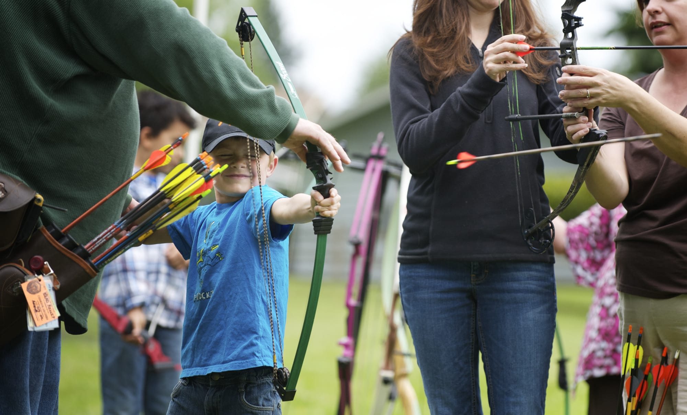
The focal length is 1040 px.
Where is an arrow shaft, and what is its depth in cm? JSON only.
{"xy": [555, 148], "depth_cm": 236.1}
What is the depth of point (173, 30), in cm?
223.6
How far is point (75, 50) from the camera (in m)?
2.242
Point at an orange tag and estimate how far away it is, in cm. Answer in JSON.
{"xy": [39, 301], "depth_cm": 217.6}
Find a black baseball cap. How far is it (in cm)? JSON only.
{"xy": [227, 132], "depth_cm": 271.4}
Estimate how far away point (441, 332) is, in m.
2.648
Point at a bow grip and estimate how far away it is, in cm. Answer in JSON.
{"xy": [321, 187], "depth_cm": 242.2}
